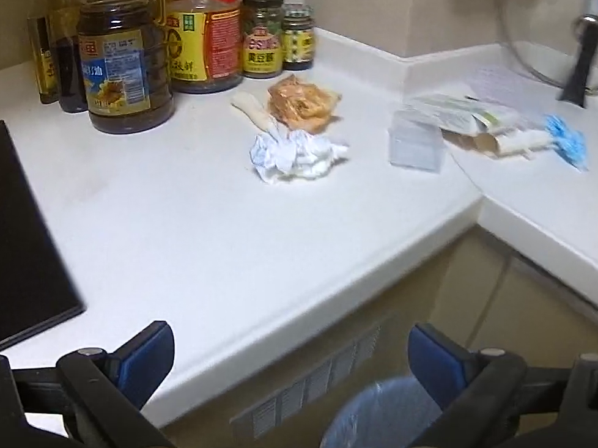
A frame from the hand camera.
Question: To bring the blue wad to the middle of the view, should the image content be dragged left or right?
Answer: Left

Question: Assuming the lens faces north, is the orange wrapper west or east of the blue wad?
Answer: West

